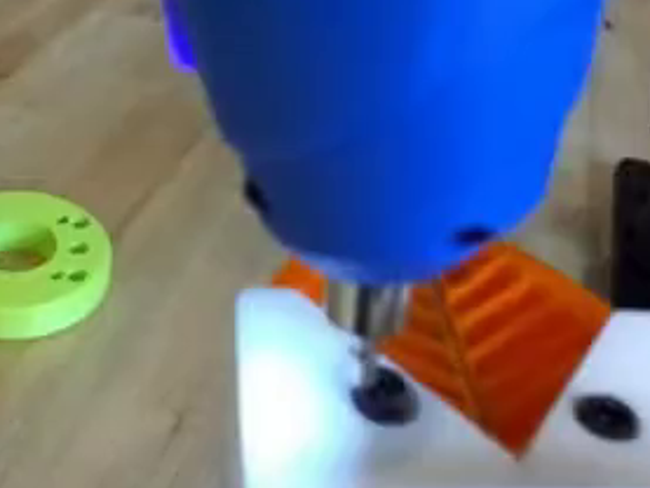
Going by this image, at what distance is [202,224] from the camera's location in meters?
0.462

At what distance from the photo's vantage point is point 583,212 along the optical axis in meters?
0.550

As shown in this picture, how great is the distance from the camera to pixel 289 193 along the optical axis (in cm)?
11.7

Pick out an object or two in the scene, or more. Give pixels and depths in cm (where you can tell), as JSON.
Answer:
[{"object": "screw", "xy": [383, 395]}, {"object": "white holder", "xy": [292, 453]}, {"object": "lime-green disc", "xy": [15, 261], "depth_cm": 39.7}]

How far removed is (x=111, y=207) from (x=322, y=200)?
0.361 metres

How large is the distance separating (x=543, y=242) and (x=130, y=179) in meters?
0.240

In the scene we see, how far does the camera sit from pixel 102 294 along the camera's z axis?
397mm

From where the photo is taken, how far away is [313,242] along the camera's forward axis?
122 millimetres

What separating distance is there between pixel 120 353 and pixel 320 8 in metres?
0.307

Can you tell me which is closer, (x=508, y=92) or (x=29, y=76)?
(x=508, y=92)

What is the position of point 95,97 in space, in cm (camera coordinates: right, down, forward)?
(-15.0, -9.6, 54.0)

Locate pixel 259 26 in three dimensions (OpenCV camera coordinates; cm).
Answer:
(-0.8, -2.6, 9.9)

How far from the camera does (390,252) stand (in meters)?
0.120

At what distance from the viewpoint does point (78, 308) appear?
1.236 ft

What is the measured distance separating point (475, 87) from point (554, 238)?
43.7cm

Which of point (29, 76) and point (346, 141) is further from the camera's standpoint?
point (29, 76)

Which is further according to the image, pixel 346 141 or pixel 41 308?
pixel 41 308

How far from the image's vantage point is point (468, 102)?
0.102m
